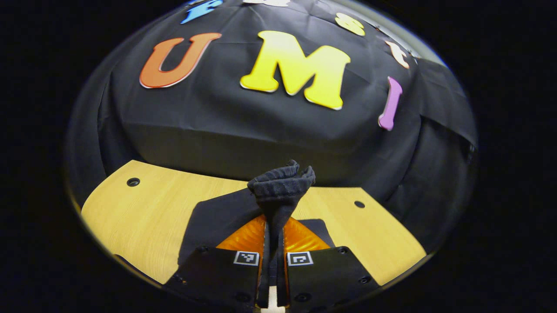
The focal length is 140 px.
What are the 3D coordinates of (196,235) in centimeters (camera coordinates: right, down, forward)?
(-14.3, 15.3, 17.8)

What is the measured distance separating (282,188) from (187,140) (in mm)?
401

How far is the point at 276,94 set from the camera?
0.36 m

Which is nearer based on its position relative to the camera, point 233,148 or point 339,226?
point 339,226

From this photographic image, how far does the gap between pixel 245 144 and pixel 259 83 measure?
0.21m

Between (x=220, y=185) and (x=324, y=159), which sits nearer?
(x=220, y=185)

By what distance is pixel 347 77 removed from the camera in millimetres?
363

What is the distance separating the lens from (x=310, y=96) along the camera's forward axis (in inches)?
14.77

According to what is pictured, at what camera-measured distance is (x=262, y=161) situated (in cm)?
45.5

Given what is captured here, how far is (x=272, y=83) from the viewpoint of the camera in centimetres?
34.5

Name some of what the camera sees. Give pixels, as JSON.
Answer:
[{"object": "dark jeans", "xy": [217, 221]}, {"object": "desk", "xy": [131, 213]}]

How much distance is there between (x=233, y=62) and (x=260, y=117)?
0.720 feet

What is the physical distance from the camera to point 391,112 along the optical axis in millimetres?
438

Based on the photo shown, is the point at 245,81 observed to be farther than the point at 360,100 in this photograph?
No

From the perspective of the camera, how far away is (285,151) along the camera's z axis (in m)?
0.45

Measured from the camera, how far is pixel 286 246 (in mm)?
81

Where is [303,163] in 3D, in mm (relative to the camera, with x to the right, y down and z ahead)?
(94, 19, 487)

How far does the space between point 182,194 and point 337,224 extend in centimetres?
42.8
